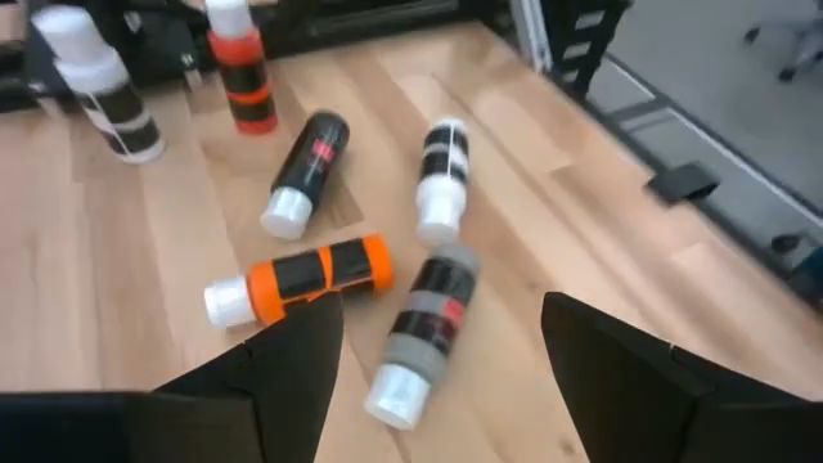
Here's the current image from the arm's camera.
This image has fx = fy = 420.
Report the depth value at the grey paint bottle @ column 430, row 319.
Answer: Approximately 21.1 centimetres.
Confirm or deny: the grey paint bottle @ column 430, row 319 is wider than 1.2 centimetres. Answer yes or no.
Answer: yes
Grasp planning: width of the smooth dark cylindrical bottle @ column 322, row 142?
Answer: 3.0 centimetres wide.
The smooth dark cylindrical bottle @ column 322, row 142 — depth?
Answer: Roughly 28.6 centimetres from the viewpoint.
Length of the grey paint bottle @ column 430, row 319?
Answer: Looks like 10.2 centimetres.
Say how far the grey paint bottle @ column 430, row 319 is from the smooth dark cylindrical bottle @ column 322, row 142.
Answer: approx 14.9 centimetres
